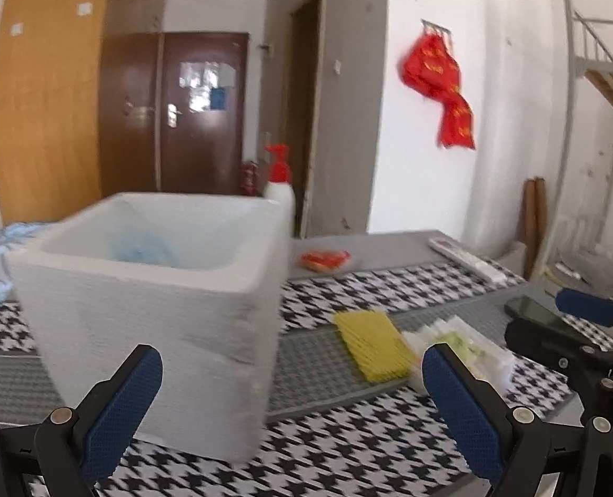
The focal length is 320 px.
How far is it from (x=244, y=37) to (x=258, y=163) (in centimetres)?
161.3

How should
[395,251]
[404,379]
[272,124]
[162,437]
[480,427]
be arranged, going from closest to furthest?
[480,427] → [162,437] → [404,379] → [395,251] → [272,124]

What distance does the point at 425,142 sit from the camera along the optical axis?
155.3 centimetres

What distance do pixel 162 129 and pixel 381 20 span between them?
2960 mm

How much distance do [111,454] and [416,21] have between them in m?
1.806

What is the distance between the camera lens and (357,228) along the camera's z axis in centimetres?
173.6

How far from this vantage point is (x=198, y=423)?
189mm

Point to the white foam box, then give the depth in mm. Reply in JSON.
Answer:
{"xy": [152, 302], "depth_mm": 150}

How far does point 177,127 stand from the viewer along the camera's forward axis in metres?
3.430

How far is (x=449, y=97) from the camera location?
1391 mm

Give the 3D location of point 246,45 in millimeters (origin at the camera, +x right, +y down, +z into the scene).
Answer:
(-693, -2455, 3304)

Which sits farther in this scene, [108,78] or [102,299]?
[108,78]

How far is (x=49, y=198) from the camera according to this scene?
1119 millimetres

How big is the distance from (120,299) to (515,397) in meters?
0.381

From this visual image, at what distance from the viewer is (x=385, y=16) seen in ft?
4.058

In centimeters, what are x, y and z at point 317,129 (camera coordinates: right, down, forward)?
(7.8, -82.2, 213.4)

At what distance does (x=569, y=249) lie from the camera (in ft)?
4.542

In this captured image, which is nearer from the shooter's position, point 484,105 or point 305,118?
point 484,105
